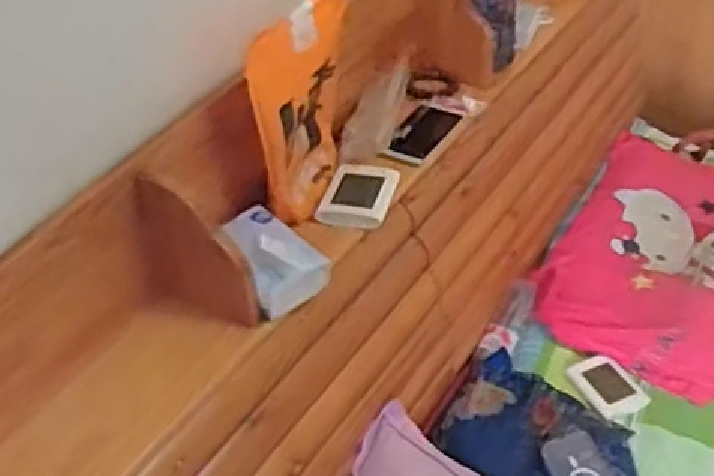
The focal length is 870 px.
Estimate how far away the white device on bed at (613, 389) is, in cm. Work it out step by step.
Edge pixels: (580, 360), (637, 416)
Real size ≈ 13.2 cm
Size in pixels = sqrt((637 - 580)^2 + (416 - 360)^2) = 80 px
Depth = focal length * real size / size in pixels = 870 * 13.2 / 80 = 143.6 cm
